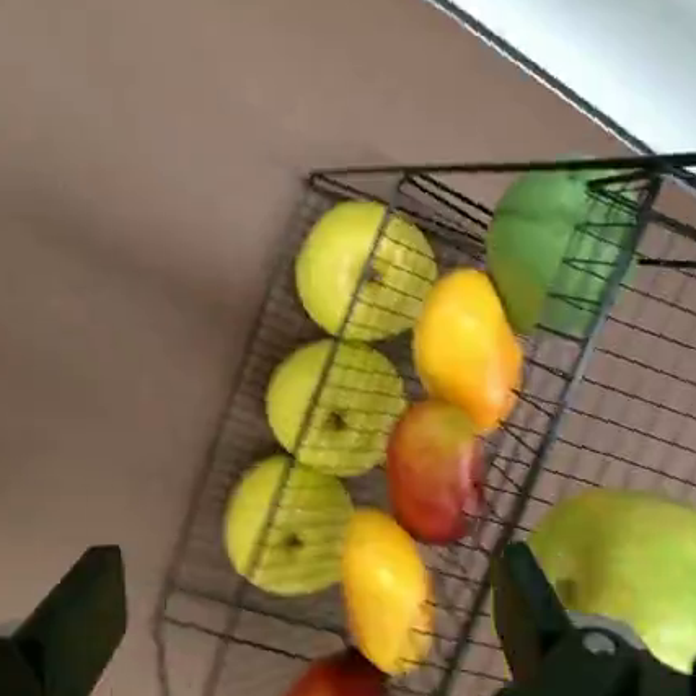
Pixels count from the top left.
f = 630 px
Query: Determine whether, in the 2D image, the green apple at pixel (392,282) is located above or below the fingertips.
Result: above
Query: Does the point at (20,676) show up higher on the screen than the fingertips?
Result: no
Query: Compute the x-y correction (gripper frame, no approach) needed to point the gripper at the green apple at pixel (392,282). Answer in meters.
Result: 0.039 m right, 0.049 m up
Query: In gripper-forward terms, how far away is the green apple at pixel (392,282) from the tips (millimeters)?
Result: 329 mm
